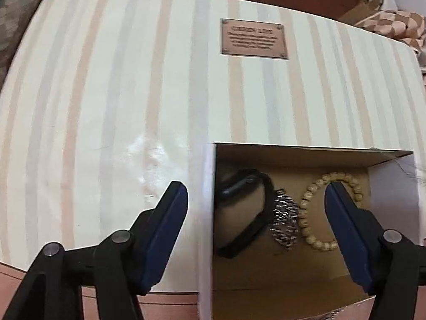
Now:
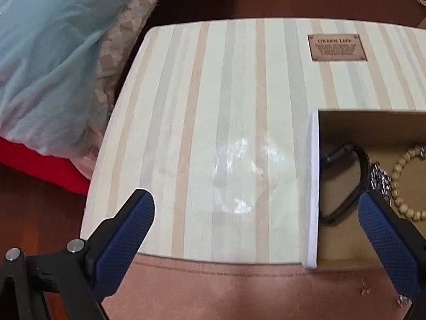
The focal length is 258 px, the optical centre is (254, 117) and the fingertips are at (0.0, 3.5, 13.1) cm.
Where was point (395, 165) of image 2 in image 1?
[304, 193]
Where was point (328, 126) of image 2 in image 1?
[227, 154]
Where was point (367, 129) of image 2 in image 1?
[274, 156]
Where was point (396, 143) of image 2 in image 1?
[308, 166]
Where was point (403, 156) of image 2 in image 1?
[315, 182]
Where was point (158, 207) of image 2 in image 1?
[46, 226]
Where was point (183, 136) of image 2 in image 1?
[67, 135]
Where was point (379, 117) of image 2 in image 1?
[290, 149]
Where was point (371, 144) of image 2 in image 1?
[279, 166]
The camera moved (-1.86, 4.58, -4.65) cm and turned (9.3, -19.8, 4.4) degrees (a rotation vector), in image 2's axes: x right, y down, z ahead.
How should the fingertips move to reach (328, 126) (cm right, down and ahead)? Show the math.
Match in image 1: (227, 154)
Lens distortion: small
Without the rotation = (227, 154) rotated by (-9.3, 19.8, -4.4) degrees = (323, 199)
Parallax in y = 199 - 126 = 73 px
Pixels from centre = 199 - 117 = 82 px
Depth = (focal length * move down - pixels from centre * move ahead) / parallax = (258 * 4.58 - 82 * (-4.65)) / 73 = (1181.64 - (-381.3)) / 73 = 1562.94 / 73 = 21.4 cm
Right of the camera ≈ 6.3 cm
Down from the camera ≈ 0.8 cm
Offset = (right, down, depth) - fingertips = (6.3, 0.8, 21.4) - (0.0, 3.5, 13.1) = (6.3, -2.7, 8.3) cm
Is that point where the fingertips would close? no
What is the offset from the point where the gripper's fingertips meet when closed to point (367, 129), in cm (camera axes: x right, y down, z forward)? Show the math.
Match in image 1: (274, 156)
Lens distortion: small
Without the rotation = (274, 156) rotated by (-9.3, 19.8, -4.4) degrees = (378, 201)
Parallax in y = 201 - 129 = 72 px
Pixels from centre = 201 - 117 = 84 px
Depth = (focal length * move down - pixels from centre * move ahead) / parallax = (258 * 4.58 - 84 * (-4.65)) / 72 = (1181.64 - (-390.6)) / 72 = 1572.24 / 72 = 21.8 cm
Right of the camera ≈ 10.2 cm
Down from the camera ≈ 1.1 cm
Offset = (right, down, depth) - fingertips = (10.2, 1.1, 21.8) - (0.0, 3.5, 13.1) = (10.2, -2.4, 8.7) cm
Is that point where the fingertips would close? no
